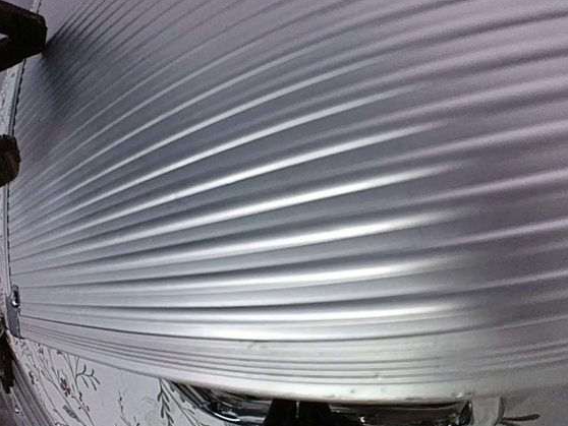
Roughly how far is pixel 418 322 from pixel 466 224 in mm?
11

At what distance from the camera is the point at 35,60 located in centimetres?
10.1

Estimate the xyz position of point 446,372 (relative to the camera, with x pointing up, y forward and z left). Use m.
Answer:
(-0.017, 0.031, -0.017)

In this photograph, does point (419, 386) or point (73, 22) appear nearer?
point (419, 386)

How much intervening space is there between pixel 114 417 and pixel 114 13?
0.205 metres

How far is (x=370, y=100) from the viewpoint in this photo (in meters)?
0.037

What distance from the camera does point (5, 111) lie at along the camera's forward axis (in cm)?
32.5

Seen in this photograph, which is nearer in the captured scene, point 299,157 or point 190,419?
point 299,157

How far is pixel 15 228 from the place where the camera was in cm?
9.6

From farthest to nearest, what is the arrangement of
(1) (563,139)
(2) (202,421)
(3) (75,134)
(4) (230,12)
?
(2) (202,421), (3) (75,134), (4) (230,12), (1) (563,139)

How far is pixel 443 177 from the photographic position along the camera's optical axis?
0.106ft

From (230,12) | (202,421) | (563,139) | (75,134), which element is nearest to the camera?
(563,139)

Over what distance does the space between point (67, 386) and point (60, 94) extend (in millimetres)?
221

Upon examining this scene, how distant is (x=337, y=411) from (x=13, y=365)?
0.381m

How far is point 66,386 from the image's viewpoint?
0.200 meters

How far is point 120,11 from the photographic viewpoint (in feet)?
0.222

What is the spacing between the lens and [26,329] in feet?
0.292

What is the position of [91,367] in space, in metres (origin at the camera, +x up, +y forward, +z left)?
(-0.095, 0.178, 0.121)

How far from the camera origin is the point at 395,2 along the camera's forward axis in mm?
35

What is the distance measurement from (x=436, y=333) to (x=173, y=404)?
5.80 inches

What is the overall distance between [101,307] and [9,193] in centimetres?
8.1

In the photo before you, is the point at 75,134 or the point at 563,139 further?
the point at 75,134

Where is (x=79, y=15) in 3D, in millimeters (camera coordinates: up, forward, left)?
(61, 82, 63)
